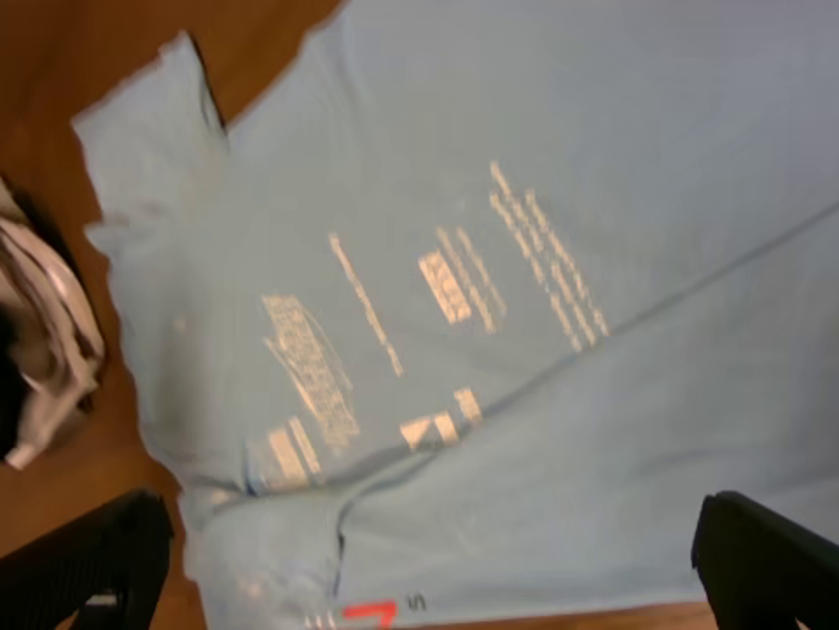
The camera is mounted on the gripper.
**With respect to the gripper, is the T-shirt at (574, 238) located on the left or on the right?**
Right.

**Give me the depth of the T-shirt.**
27.9 centimeters.

